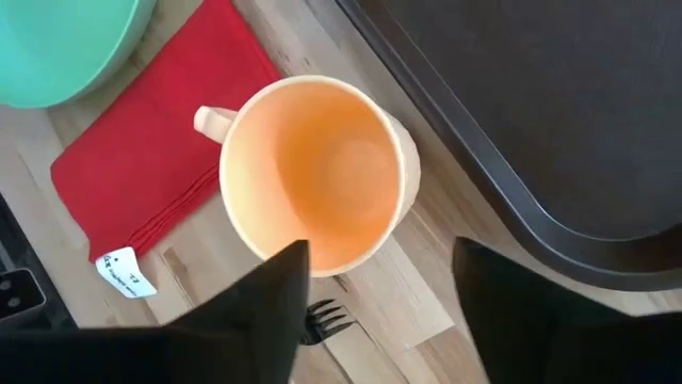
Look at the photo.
Q: Gripper pointing at the cream mug near column 321, row 171 with under 1 cm of offset from its axis? (Y/N)
A: N
Q: Robot self-check: advance 9 cm in gripper direction; still short of the cream mug near column 321, row 171? (Y/N)
A: Y
